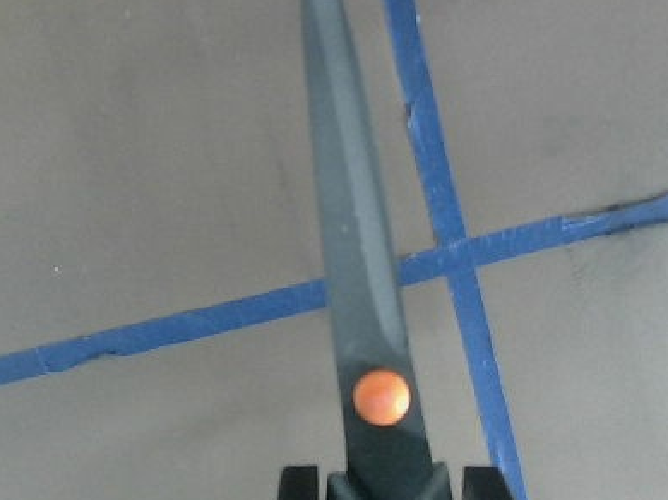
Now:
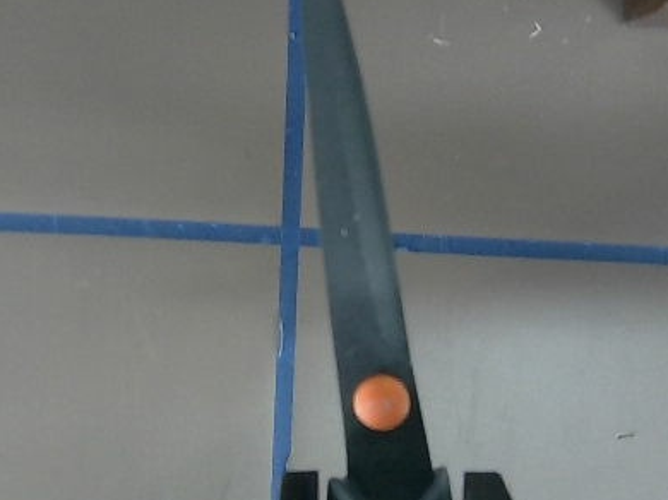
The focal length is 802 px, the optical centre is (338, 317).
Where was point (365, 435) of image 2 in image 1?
moved
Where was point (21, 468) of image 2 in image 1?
out of view
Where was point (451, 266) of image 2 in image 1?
out of view
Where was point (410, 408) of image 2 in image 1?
moved
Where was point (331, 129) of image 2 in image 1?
moved
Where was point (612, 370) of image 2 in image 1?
out of view
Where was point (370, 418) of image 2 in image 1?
moved
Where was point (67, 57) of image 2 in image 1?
out of view
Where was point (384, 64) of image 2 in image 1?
out of view
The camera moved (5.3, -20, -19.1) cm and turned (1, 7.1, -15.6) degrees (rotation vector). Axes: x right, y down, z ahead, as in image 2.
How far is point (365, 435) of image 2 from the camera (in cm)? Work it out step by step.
Match in image 1: it moved, so can't triangulate
Depth by eye: about 14.5 cm
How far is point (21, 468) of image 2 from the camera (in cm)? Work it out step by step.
Match in image 1: out of view, so can't triangulate
Depth by eye: about 42.2 cm
